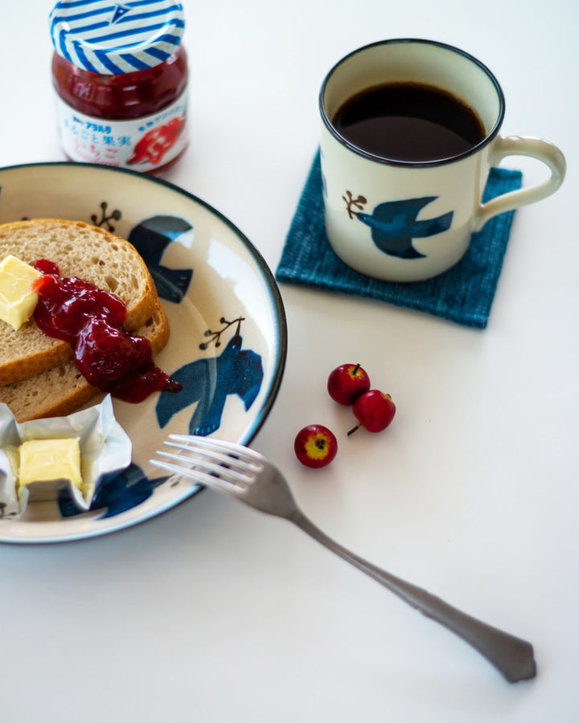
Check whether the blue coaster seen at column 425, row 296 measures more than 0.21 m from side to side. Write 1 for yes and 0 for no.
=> 0
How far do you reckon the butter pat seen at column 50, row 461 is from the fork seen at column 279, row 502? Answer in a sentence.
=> I get 0.093 m.
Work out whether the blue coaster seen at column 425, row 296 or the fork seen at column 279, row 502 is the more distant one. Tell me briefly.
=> The blue coaster, by depth.
